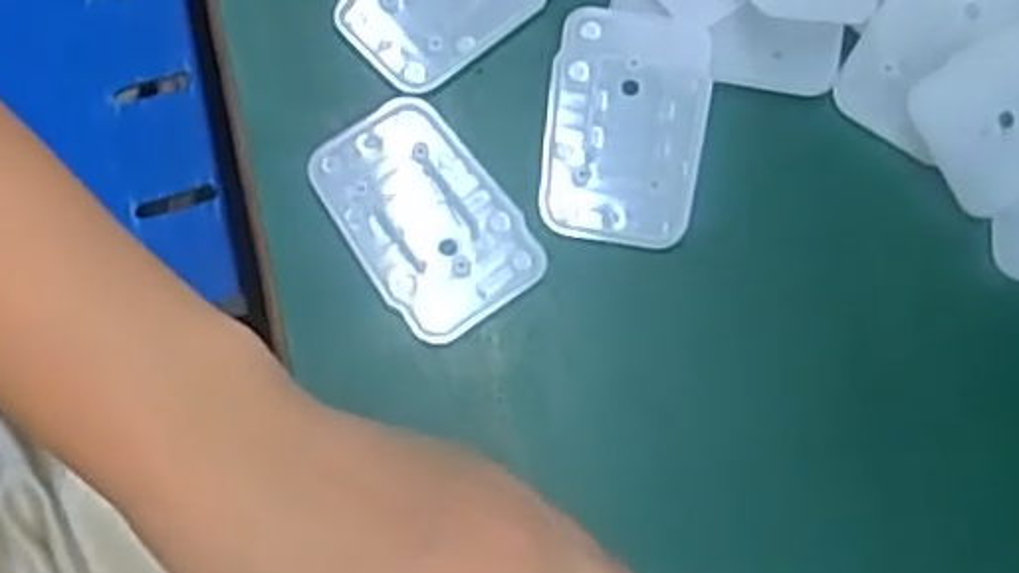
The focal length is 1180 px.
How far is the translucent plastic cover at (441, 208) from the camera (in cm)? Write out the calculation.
Endpoints: (361, 119), (497, 315)
True size ≈ 6.8 cm
Size in pixels = √((497 − 361)² + (315 − 119)²) = 239 px
Distance from the camera = focal length × true size / size in pixels = 1180 × 6.8 / 239 = 33.6 cm
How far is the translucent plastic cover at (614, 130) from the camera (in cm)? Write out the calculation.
Endpoints: (642, 13), (606, 246)
True size ≈ 6.8 cm
Size in pixels = √((642 − 606)² + (246 − 13)²) = 236 px
Distance from the camera = focal length × true size / size in pixels = 1180 × 6.8 / 236 = 34.0 cm
